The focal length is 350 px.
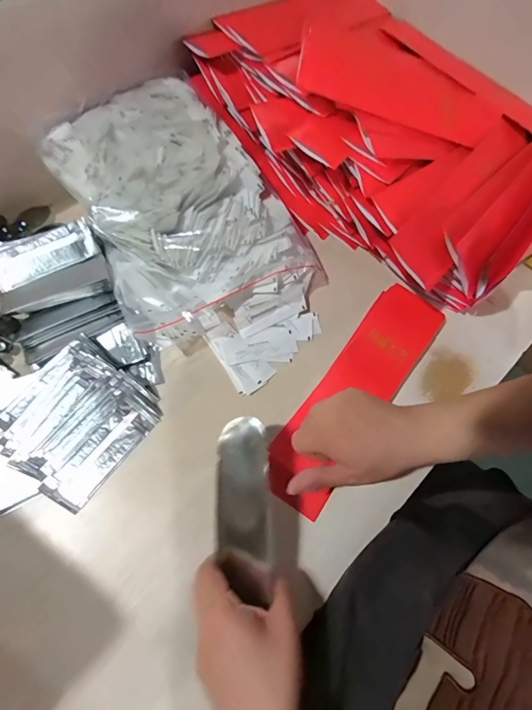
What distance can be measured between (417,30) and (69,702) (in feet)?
2.993

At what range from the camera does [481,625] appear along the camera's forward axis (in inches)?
8.14

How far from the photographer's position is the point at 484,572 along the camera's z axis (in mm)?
226

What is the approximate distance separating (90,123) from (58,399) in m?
0.343

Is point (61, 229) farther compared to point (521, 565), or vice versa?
point (61, 229)

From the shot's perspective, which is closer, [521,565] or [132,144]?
[521,565]

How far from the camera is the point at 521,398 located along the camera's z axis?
0.292 metres

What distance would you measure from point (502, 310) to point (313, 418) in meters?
0.333

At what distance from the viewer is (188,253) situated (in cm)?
42.3

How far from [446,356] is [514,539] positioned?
0.265 m

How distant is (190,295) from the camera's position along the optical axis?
16.84 inches

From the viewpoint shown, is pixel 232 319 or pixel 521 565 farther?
pixel 232 319

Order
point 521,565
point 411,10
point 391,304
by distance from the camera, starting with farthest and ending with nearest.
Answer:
point 411,10 → point 391,304 → point 521,565

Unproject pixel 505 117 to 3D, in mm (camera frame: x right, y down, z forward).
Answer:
(316, -313, 467)

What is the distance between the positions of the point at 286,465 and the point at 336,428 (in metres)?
0.091

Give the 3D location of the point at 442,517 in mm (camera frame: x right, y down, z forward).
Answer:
(167, 153, 333)

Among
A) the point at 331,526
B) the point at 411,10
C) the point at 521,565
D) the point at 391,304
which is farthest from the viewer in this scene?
the point at 411,10

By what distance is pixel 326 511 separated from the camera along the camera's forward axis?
422 millimetres

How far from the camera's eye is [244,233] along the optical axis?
0.448 metres

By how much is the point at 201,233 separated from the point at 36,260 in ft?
0.658

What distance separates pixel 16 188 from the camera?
0.476 metres

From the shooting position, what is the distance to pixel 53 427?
0.369m

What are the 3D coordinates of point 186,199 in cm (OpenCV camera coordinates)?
(-9.7, -18.8, 42.8)
